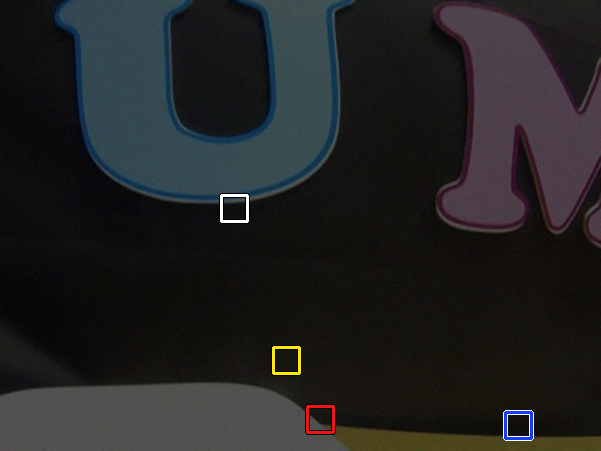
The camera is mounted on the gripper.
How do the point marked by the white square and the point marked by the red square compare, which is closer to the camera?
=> The point marked by the white square
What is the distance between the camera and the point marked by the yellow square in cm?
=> 55.5cm
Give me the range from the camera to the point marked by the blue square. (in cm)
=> 59.0cm
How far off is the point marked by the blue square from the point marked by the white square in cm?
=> 56.5cm
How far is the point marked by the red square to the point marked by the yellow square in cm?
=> 12.4cm
